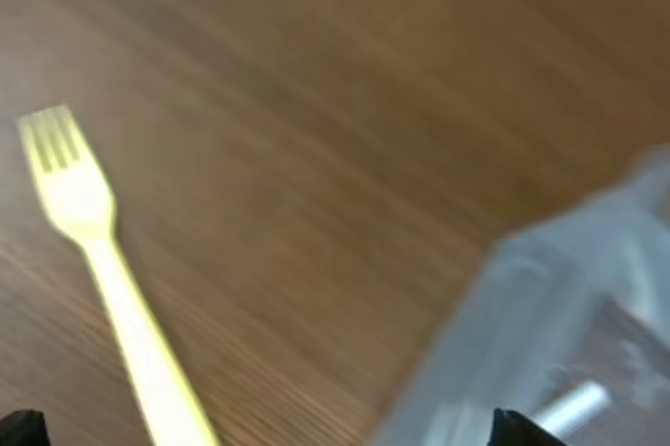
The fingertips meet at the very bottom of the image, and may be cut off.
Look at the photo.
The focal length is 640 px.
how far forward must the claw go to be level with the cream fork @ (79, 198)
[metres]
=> It's 0.165 m.
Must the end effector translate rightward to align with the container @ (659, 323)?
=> Yes.
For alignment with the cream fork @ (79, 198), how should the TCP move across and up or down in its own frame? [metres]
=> Move the gripper 0.079 m left and 0.035 m down.
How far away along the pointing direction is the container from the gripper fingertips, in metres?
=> 0.177 m ahead.
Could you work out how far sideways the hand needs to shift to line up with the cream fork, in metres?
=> From here, 0.079 m left.
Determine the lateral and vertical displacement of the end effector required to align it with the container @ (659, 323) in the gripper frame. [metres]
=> To center the container @ (659, 323) on the tool axis, the gripper moves 0.185 m right and 0.105 m down.
